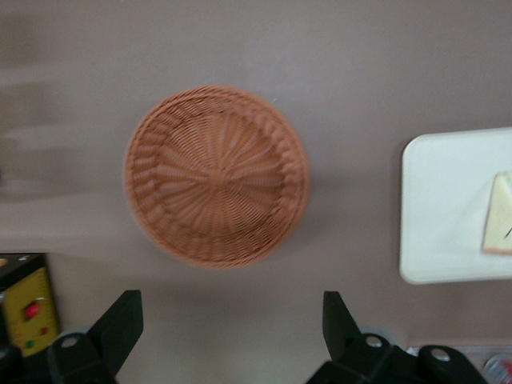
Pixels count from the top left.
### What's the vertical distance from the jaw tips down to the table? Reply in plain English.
I'd estimate 15.3 inches.

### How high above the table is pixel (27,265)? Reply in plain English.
It's 1.8 inches up.

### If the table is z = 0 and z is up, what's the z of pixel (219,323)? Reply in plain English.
It's 0.0 inches up.

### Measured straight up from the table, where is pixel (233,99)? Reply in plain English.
Its height is 2.4 inches.

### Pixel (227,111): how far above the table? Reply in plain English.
It's 1.0 inches up.

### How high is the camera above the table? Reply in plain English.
The camera is at 21.0 inches.

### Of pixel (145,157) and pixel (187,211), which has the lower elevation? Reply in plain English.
Pixel (187,211) is lower.

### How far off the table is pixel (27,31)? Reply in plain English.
It's 0.0 inches up.

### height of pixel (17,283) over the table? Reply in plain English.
Its height is 3.0 inches.

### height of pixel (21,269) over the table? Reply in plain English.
It's 2.3 inches up.

